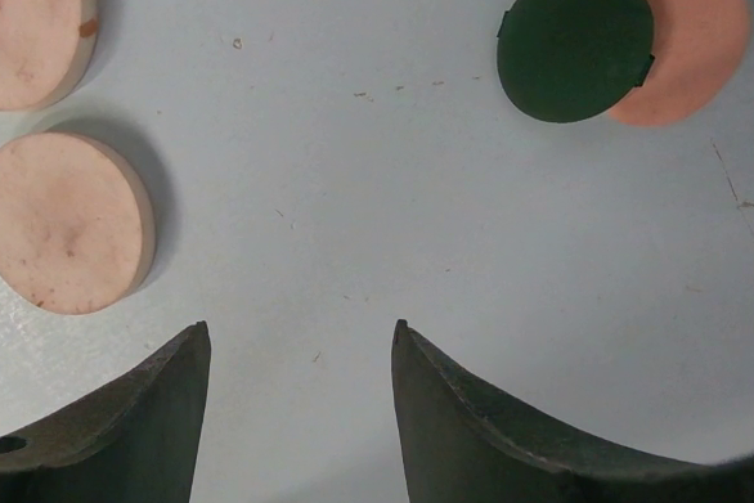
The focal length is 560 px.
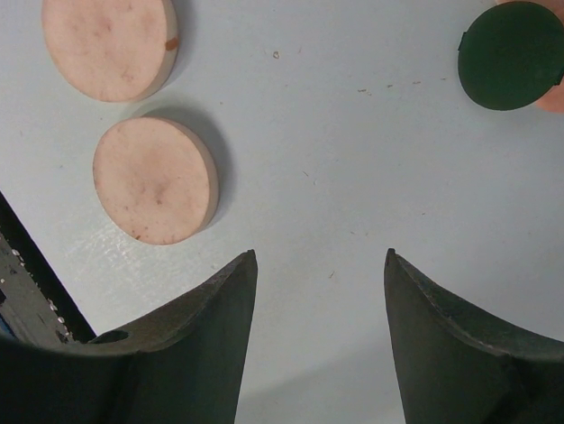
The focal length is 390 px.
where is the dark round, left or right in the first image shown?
right
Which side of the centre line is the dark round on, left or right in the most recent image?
right
